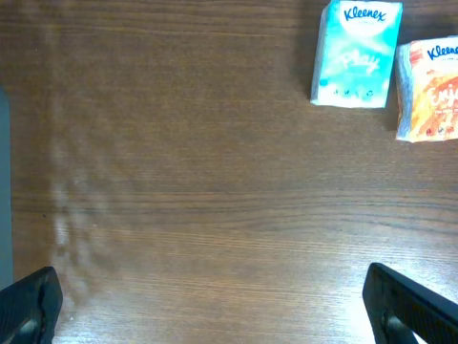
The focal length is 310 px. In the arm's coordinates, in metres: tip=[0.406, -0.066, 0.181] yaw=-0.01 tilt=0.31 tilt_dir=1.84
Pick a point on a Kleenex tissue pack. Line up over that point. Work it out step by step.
Kleenex tissue pack: pixel (359, 23)
Where the gripper would land: (231, 176)
Gap right in the image ~ 0.092 m
Gap up in the image ~ 0.122 m
Image right, in the arm's axes = (cos(yaw), sin(yaw)) = (cos(-0.01), sin(-0.01)) = (1.000, -0.010)
Image up, in the arm's axes = (-sin(yaw), cos(yaw)) = (0.010, 1.000)
Move = gap right * image right + gap up * image up = 0.092 * (1.000, -0.010) + 0.122 * (0.010, 1.000) = (0.093, 0.121) m
Goal = tip + move = (0.406, -0.066) + (0.093, 0.121) = (0.499, 0.055) m
Length of the move = sqrt(0.093**2 + 0.121**2) = 0.153 m
Lined up before moving (within 0.02 m)? 0.153 >= 0.02, so no
